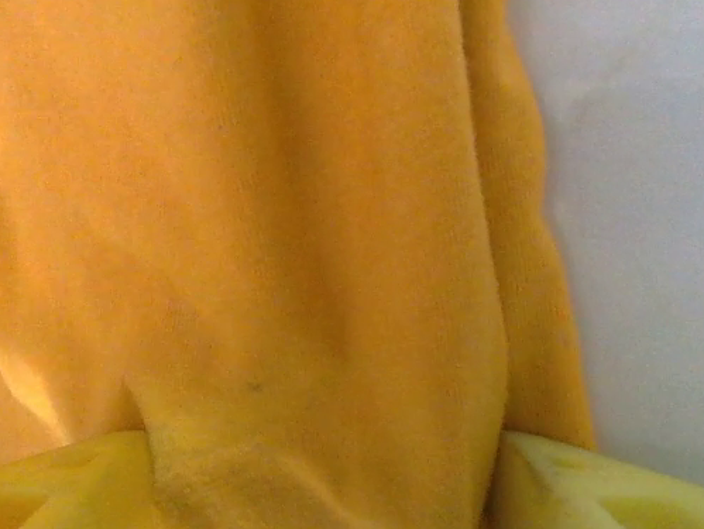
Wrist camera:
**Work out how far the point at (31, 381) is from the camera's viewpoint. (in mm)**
116 millimetres

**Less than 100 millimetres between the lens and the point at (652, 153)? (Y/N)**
Y

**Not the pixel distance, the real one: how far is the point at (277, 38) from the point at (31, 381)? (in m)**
0.089 metres

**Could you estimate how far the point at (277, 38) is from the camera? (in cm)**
9.3 centimetres

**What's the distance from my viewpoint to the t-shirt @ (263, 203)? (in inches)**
3.8 inches

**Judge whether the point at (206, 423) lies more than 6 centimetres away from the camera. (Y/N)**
Y

